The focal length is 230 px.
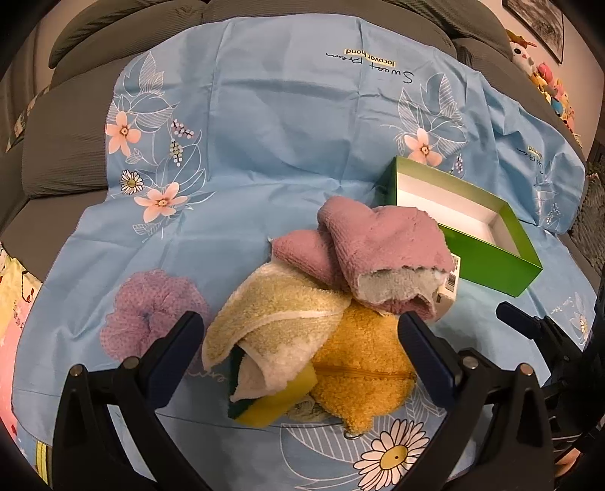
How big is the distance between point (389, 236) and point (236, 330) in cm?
11.6

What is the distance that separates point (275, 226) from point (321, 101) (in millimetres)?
228

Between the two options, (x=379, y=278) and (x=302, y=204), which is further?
(x=302, y=204)

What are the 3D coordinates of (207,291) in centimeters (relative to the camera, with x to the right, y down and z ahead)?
(-10.5, 4.9, 23.5)

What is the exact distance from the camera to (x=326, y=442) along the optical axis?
0.133m

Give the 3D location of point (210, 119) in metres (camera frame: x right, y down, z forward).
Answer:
(-0.164, -0.226, 0.342)

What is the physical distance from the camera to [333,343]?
0.501 ft

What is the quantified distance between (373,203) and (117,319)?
386 mm

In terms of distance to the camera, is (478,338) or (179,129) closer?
(478,338)

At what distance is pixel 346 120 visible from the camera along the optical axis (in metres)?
0.351

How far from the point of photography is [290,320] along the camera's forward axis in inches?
5.11

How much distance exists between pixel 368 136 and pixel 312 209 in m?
0.170

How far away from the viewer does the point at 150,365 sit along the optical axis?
6.1cm

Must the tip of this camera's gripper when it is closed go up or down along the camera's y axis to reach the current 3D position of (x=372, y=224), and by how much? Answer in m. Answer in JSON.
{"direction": "up", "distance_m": 0.051}

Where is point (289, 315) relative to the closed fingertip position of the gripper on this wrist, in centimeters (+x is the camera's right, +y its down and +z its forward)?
(-0.8, 0.5, 0.0)

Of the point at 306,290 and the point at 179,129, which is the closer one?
the point at 306,290

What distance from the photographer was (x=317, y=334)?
12.6 centimetres

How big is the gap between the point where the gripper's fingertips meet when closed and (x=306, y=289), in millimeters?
20

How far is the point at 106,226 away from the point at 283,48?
16.70 inches

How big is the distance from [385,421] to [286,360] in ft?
0.414

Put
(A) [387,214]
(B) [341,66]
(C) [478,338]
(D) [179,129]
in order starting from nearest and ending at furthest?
(A) [387,214]
(C) [478,338]
(B) [341,66]
(D) [179,129]

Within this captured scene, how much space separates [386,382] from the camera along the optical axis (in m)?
0.139

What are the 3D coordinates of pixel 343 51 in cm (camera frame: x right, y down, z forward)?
(7.1, -35.1, 30.1)

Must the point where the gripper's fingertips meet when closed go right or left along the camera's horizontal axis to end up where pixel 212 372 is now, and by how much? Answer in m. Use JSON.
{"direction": "left", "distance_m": 0.080}

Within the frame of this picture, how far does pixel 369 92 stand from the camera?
1.078ft

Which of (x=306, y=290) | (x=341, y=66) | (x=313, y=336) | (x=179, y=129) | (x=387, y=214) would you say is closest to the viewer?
(x=313, y=336)

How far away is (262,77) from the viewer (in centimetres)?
31.2
